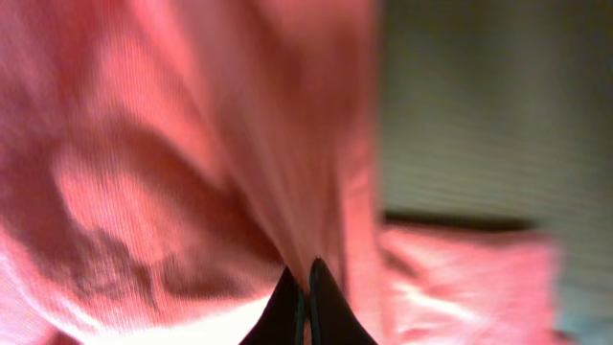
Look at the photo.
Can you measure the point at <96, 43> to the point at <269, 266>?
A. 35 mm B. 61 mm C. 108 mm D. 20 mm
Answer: C
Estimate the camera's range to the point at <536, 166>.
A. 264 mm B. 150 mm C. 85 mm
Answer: B
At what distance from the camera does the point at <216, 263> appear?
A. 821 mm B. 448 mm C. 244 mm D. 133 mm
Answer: D
